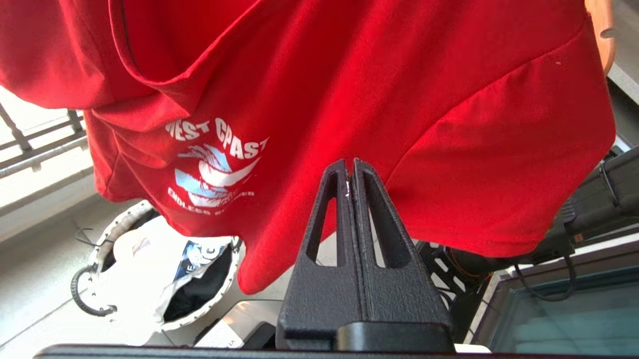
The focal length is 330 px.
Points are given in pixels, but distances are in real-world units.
Measured point to point, point (220, 259) and point (135, 286) are 21.2 centimetres apart.
Along the camera's viewing axis, point (220, 259) is 88.7 centimetres out.
In this image, the depth of point (135, 286) is roughly 79.8 centimetres.
The distance from the camera to point (163, 319) is 82.4 centimetres.
The scene depth at point (149, 244) is 84.4 centimetres.
Taking depth into account, point (163, 319) and point (149, 244) are 19.6 centimetres apart.
